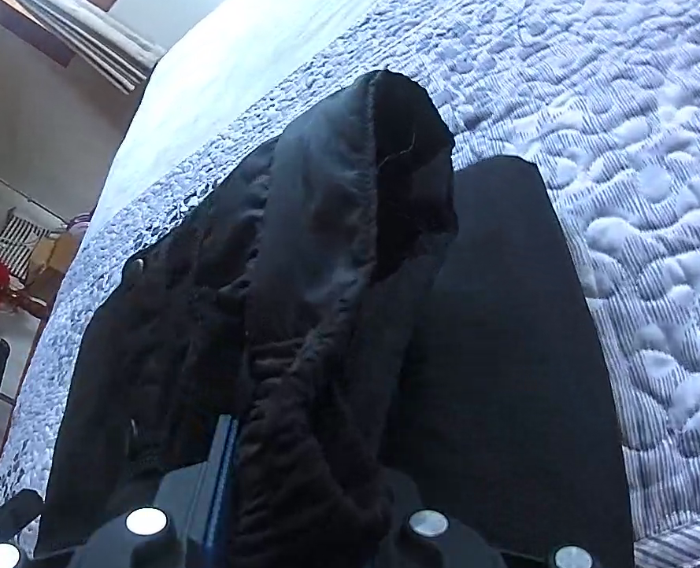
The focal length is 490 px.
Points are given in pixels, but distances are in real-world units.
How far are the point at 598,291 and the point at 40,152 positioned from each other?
2903 millimetres

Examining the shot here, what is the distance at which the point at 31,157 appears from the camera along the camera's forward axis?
228.4cm

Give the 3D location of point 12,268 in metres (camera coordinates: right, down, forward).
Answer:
(-1.733, -0.108, 2.061)

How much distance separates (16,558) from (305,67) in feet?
2.208

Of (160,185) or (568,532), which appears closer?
(568,532)

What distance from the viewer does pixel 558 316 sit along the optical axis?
0.176m

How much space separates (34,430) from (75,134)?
2261 millimetres

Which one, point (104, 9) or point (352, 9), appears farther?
point (104, 9)

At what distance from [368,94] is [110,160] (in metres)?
2.777

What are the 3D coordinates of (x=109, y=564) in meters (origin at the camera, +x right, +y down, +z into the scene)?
(-0.035, 0.042, 0.057)

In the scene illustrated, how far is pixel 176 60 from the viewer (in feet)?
4.307

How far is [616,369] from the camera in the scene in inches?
6.81

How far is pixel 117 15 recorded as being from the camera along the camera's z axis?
1.790 m

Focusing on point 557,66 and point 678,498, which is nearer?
point 678,498

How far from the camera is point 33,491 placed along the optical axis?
0.756 feet

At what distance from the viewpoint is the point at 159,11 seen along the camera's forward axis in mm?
1805

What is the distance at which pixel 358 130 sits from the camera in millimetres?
129

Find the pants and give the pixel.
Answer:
[333, 288]
